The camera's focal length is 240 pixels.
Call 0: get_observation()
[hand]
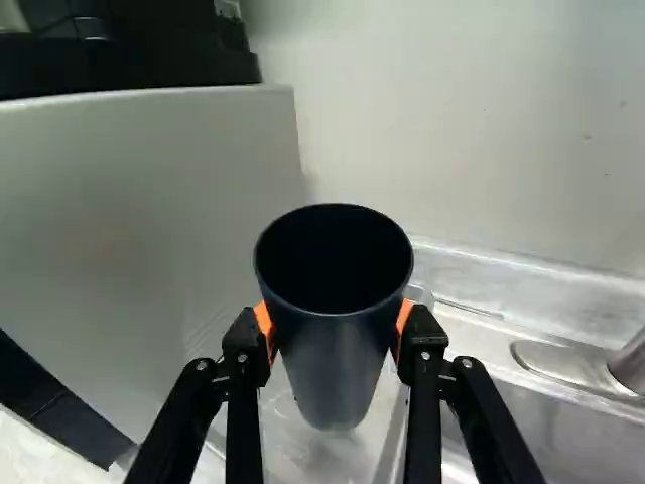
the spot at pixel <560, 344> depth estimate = 342 millimetres
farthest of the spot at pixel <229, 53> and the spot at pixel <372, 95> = The spot at pixel <372, 95>
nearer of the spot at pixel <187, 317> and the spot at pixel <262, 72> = The spot at pixel <187, 317>
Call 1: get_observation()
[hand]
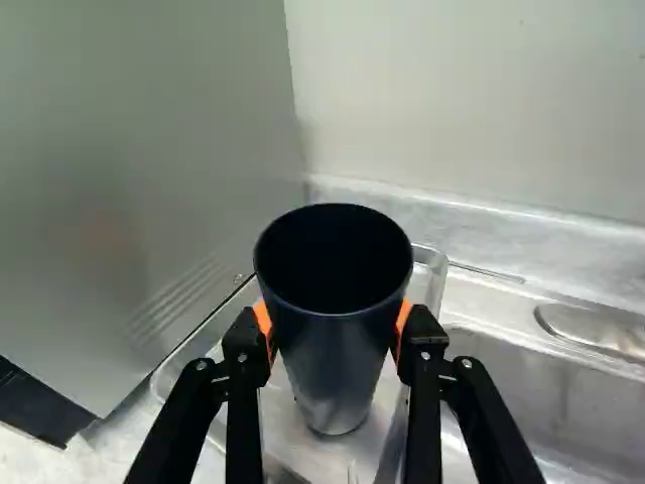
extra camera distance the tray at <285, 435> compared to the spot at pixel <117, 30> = 66 millimetres
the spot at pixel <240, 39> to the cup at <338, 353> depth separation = 120 millimetres
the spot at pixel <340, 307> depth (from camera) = 192 millimetres
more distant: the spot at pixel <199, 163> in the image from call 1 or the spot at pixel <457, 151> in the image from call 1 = The spot at pixel <457, 151> in the image from call 1
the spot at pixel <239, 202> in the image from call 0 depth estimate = 282 millimetres
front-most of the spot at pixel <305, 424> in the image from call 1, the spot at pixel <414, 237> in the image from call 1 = The spot at pixel <305, 424> in the image from call 1
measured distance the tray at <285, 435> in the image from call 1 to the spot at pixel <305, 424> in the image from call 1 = 19 millimetres
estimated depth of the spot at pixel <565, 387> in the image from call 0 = 288 millimetres
